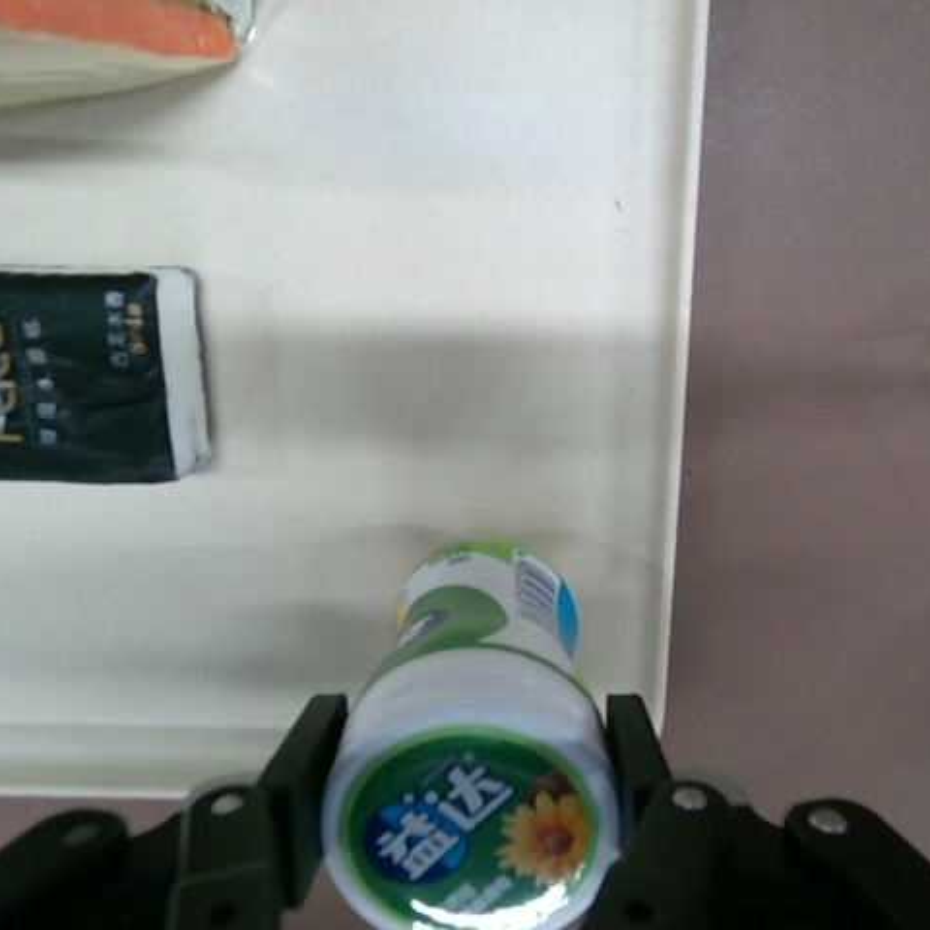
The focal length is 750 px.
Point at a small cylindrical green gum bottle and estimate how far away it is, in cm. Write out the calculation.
Location: (473, 775)
Endpoints: (341, 736), (603, 736)
Apparent size = 603 - 341 = 262 px
Physical size ≈ 4.7 cm
Distance = focal length · physical size / apparent size = 750 · 4.7 / 262 = 13.5 cm
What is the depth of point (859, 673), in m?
0.237
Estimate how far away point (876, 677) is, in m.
0.237
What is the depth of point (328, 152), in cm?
19.4
